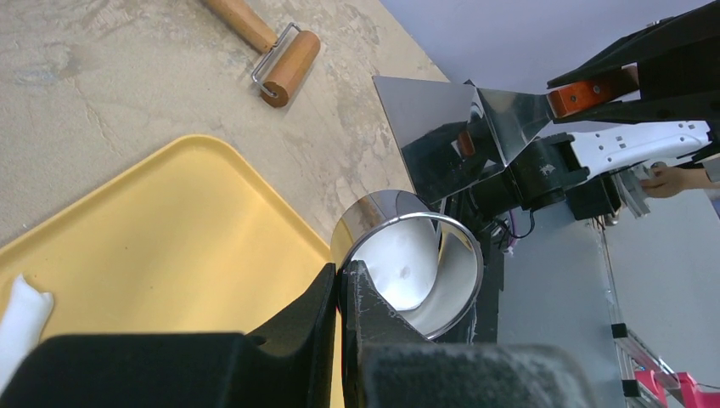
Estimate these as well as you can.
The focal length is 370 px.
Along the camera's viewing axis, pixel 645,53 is 0.27 metres out.
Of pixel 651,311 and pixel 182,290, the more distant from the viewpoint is pixel 651,311.
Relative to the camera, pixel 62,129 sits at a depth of 0.23 metres.
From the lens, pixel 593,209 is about 0.81 metres away.
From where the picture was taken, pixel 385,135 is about 0.48 metres away.
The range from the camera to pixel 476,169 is 0.25 metres.
